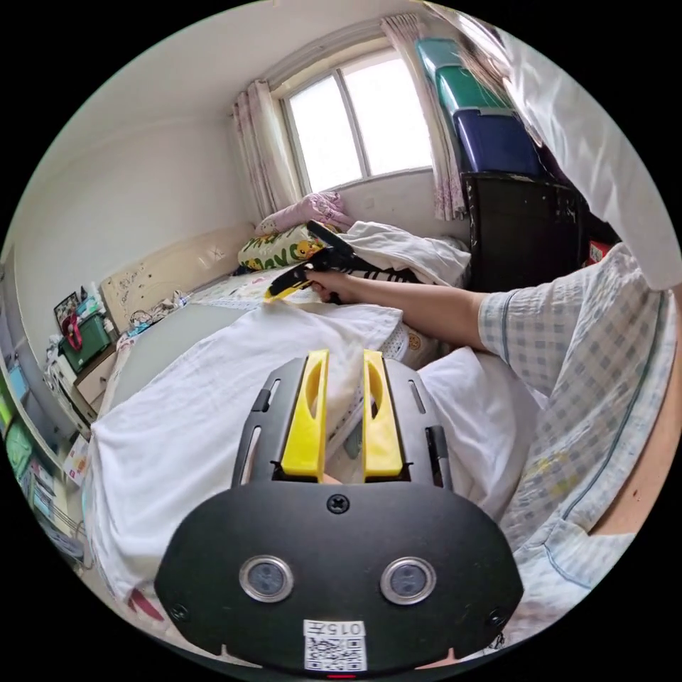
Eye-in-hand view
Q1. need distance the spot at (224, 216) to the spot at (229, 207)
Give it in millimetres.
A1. 200 millimetres

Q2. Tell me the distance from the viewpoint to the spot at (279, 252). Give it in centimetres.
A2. 201.8 centimetres

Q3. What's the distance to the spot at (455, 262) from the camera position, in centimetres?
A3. 66.4 centimetres

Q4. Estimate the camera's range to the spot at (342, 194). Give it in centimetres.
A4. 218.5 centimetres

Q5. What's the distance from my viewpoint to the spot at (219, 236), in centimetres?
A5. 274.5 centimetres

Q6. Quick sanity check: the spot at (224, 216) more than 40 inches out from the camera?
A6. yes

